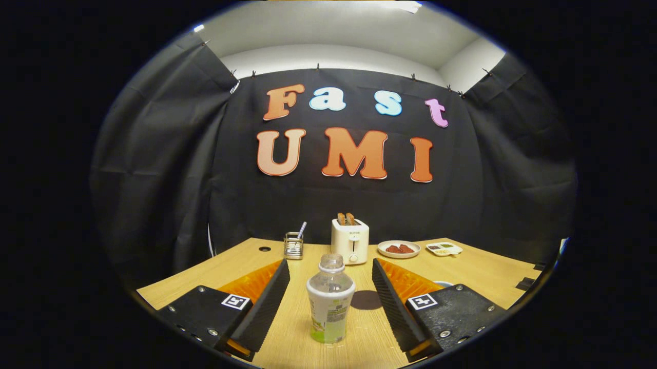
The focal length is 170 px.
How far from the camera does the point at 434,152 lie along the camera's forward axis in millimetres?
874

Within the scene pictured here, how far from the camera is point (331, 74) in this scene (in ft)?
3.065

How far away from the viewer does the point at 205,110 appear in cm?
67.1

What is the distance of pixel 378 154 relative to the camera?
2.764ft

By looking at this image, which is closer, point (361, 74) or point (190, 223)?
point (190, 223)

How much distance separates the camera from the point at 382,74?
94.6 cm

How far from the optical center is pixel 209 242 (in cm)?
73.9

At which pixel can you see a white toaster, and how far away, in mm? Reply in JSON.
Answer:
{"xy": [350, 239], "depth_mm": 545}

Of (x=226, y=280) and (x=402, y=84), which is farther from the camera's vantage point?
(x=402, y=84)

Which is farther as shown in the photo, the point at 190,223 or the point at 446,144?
the point at 446,144

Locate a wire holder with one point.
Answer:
[293,245]

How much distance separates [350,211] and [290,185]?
338 millimetres

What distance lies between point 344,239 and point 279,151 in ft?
2.041

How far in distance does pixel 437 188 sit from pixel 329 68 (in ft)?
4.052

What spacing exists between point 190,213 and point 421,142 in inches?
53.89

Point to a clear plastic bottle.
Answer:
(330, 300)

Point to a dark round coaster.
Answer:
[367, 300]

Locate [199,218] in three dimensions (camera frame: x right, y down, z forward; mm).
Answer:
(-718, 167, 690)

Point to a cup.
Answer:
(442, 283)

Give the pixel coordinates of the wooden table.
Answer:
(478,271)

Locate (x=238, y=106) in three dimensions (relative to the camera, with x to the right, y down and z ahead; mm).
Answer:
(-629, -654, 861)

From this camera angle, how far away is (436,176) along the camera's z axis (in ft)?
2.835

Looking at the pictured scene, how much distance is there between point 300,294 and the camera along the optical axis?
0.319 m
